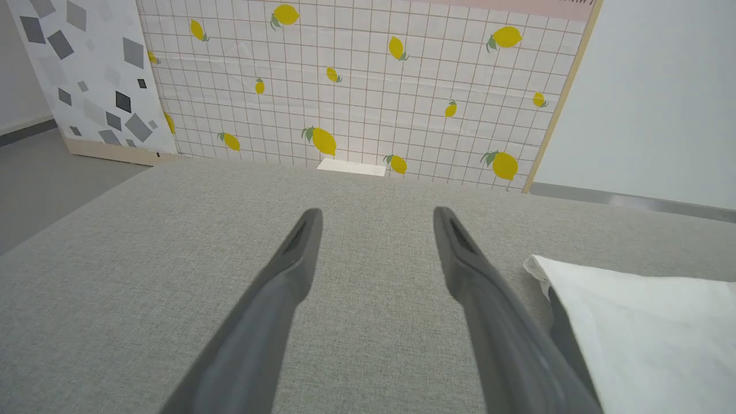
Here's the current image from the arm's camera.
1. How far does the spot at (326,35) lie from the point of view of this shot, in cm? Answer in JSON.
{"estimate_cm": 76.0}
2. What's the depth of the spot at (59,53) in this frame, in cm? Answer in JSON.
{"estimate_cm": 88.7}
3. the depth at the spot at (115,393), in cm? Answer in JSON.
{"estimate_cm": 16.7}
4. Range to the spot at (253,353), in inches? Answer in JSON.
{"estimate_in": 2.4}
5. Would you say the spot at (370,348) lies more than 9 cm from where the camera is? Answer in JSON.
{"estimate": true}
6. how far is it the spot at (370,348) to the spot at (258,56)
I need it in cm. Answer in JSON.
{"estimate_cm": 86.0}
